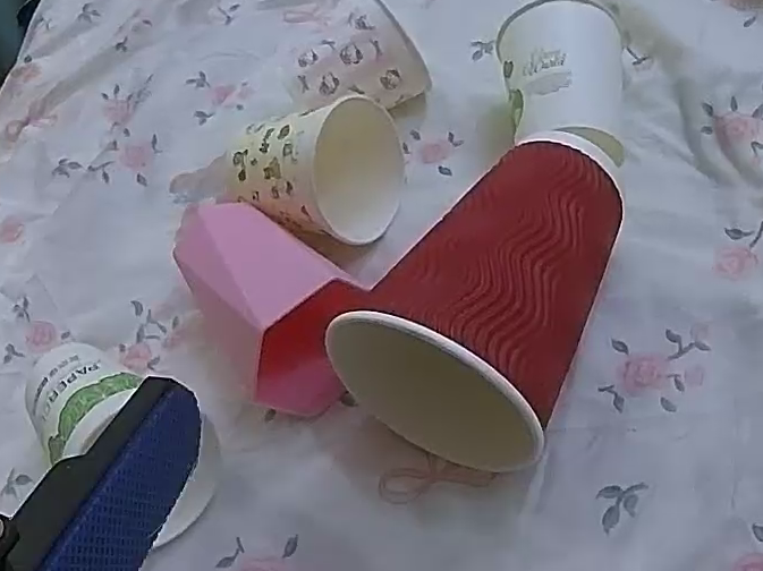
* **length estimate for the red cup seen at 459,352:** 132 millimetres
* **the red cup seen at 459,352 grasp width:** 72 millimetres
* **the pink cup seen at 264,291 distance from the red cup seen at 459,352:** 96 millimetres
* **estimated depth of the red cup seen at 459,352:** 205 millimetres
